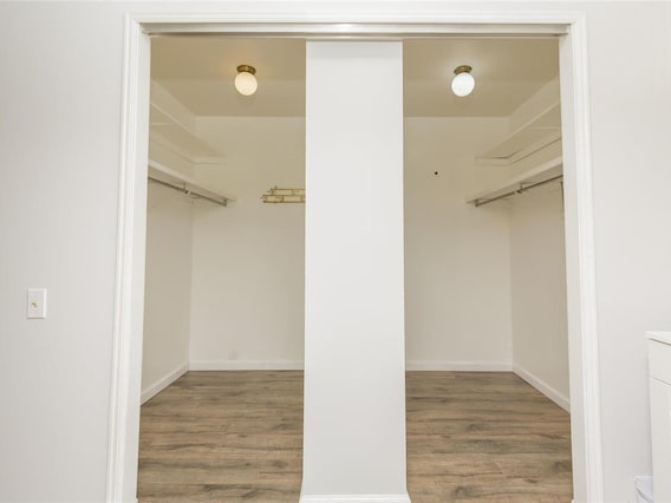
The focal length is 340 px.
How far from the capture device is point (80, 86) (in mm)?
1449

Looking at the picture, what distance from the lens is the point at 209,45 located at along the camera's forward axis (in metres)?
2.29

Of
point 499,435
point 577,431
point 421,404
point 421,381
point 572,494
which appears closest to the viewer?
point 577,431

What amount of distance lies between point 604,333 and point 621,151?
74cm

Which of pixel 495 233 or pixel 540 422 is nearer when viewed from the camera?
pixel 540 422

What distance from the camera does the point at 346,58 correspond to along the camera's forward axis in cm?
159

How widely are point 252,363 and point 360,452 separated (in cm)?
227

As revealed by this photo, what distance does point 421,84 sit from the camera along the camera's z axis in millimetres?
2831

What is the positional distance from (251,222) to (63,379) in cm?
239

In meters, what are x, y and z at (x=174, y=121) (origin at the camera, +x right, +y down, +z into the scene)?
(-1.21, -0.98, 2.62)

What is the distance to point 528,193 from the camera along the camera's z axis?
3121 millimetres

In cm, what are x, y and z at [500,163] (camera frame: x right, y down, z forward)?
(173, -92, 358)

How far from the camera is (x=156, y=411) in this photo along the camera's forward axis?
2.61 meters

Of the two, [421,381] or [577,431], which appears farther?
[421,381]

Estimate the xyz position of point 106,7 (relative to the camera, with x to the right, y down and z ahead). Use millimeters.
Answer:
(-954, -1019, 1458)

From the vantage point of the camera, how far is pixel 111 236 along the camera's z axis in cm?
143

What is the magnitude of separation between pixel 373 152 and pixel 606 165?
0.96 meters

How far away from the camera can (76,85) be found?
1.45 m

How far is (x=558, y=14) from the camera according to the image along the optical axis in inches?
55.4

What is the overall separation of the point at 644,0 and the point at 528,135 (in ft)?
4.80

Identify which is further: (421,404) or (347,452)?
(421,404)

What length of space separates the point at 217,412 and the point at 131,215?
177cm

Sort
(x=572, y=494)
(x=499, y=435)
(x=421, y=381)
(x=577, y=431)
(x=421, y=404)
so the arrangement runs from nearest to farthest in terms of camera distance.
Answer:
(x=577, y=431) < (x=572, y=494) < (x=499, y=435) < (x=421, y=404) < (x=421, y=381)
